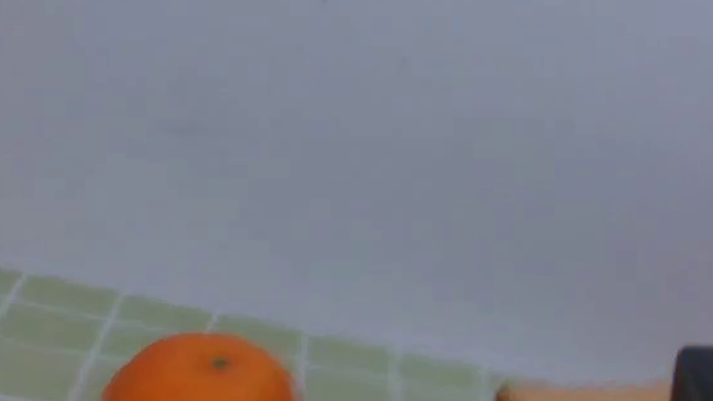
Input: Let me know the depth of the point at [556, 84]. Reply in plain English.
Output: Looking through the camera, the point at [556, 84] is about 551 mm away.
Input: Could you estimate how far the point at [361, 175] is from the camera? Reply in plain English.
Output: The camera sees the point at [361, 175] at a depth of 566 mm.
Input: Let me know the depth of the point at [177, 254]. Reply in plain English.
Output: The scene depth at the point at [177, 254] is 583 mm.
